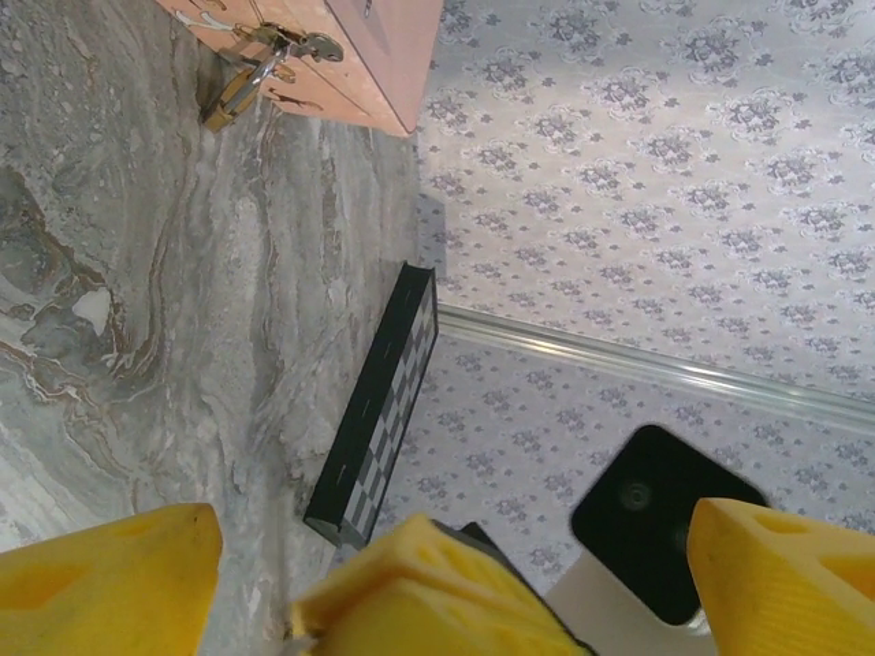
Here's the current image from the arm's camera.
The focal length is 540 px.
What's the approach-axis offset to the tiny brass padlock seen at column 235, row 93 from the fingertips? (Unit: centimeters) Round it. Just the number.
19

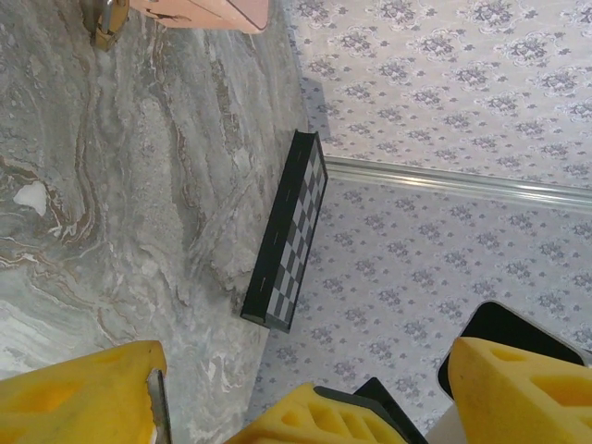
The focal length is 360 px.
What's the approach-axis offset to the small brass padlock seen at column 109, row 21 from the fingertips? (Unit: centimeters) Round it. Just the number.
18

